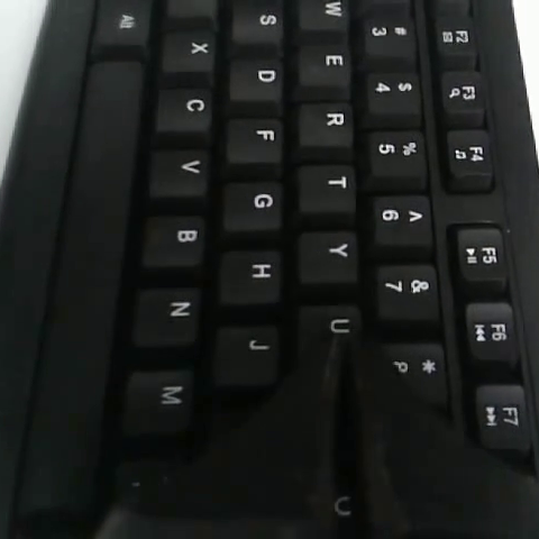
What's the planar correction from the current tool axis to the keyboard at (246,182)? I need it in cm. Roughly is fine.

Shift 3 cm left and 4 cm up.

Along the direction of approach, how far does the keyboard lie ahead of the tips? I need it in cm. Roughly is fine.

Close to 4 cm.

